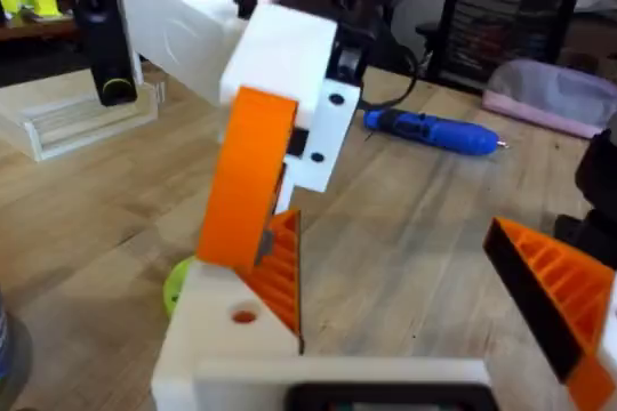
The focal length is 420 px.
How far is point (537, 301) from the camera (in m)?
0.14
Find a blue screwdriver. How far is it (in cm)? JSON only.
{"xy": [467, 138], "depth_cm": 64.7}
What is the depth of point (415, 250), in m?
0.46
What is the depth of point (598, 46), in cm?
177.0
